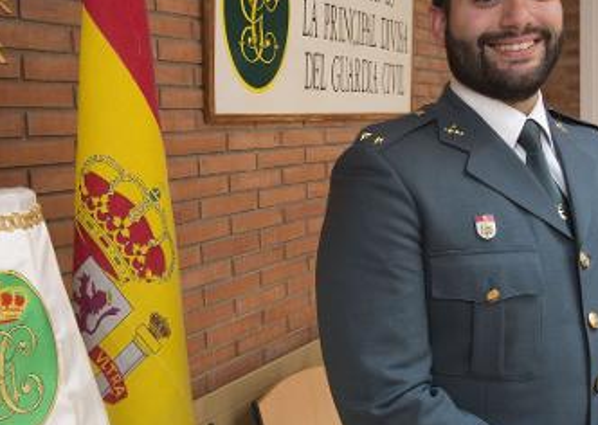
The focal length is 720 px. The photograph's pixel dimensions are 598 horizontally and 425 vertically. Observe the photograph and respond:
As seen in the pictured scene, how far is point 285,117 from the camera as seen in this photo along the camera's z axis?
2534mm

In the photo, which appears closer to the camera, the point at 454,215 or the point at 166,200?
the point at 454,215

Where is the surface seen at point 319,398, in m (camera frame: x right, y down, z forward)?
(0.07, 0.66, 2.60)

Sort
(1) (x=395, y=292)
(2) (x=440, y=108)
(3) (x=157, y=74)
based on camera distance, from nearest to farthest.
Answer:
(1) (x=395, y=292)
(2) (x=440, y=108)
(3) (x=157, y=74)

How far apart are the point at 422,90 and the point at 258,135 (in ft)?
5.05

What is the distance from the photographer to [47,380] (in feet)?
3.20

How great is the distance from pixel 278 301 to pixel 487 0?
5.31 ft

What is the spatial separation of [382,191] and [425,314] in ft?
0.63

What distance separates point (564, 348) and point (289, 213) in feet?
5.19

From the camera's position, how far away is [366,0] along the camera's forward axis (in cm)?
299

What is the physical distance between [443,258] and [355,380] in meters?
0.22

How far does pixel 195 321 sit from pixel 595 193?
128 centimetres

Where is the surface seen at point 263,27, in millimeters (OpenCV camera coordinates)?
(-118, -617, 2380)

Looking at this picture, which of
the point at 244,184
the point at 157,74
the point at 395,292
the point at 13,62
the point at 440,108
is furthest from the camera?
the point at 244,184

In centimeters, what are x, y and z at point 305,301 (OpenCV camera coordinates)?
(2, 34, 276)

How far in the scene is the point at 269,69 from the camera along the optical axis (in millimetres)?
2422

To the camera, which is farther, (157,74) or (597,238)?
(157,74)

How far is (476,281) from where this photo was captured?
1098 millimetres

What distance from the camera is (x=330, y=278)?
1.10 metres

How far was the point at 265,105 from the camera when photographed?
2407 millimetres

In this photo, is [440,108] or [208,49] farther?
[208,49]

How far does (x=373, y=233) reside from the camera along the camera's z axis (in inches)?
42.5

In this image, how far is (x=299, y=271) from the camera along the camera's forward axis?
8.92 ft
